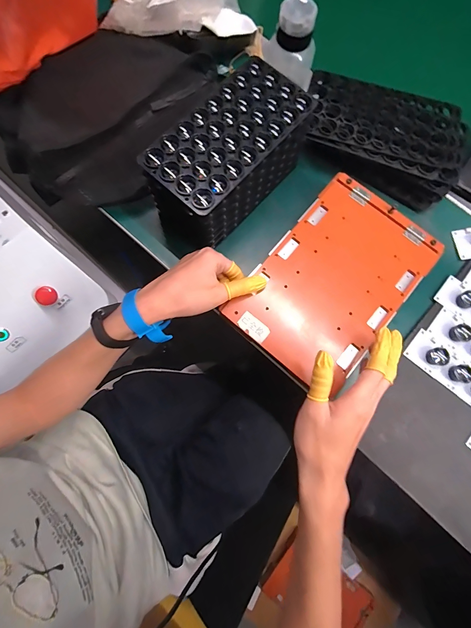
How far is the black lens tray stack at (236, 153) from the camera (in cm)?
37.6
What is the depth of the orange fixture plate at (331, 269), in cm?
36.3
